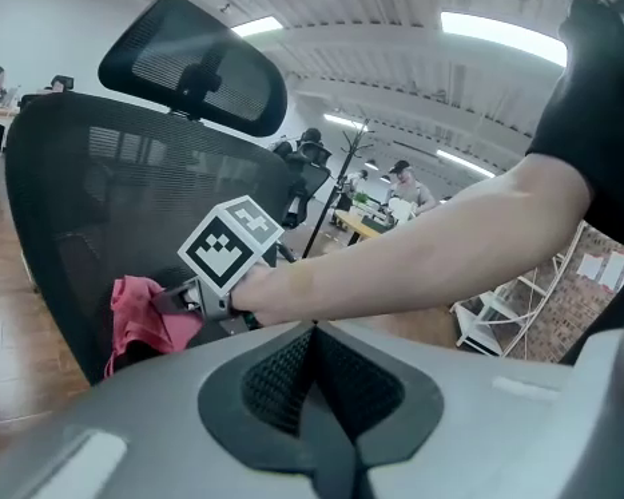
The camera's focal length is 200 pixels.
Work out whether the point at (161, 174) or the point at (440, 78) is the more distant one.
the point at (440, 78)
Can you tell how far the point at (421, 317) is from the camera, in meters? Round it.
2.3 meters
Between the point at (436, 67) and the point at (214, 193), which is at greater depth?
the point at (436, 67)
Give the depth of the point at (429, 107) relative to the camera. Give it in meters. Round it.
2.6 meters
